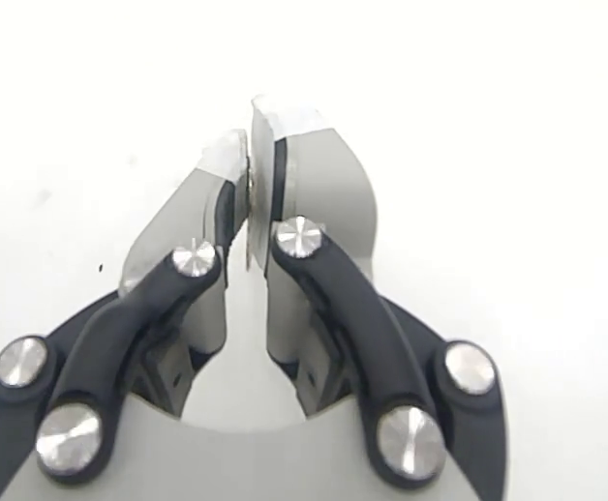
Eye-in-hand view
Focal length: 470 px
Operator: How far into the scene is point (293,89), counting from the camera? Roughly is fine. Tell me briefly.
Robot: The camera is separated from point (293,89) by 9 in.
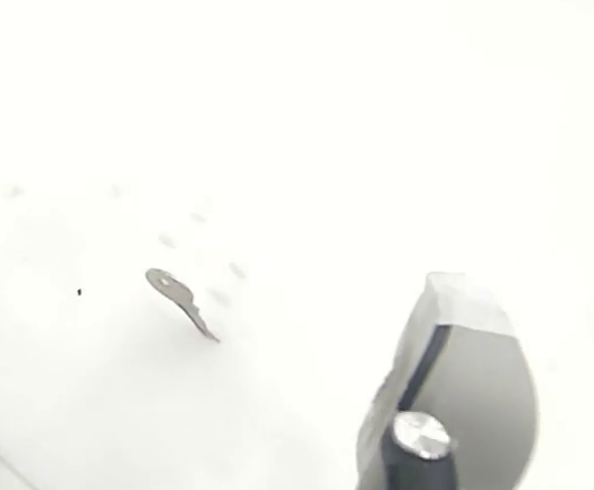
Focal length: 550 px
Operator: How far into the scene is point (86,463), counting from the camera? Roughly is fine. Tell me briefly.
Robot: The camera is separated from point (86,463) by 6 in.
